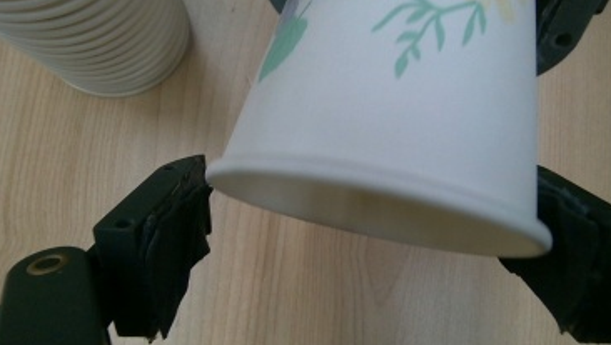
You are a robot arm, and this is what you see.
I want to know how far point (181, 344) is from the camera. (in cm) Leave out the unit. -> 16.7
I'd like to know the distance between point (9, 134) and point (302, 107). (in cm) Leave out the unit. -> 18.5
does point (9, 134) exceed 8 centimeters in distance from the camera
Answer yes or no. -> yes
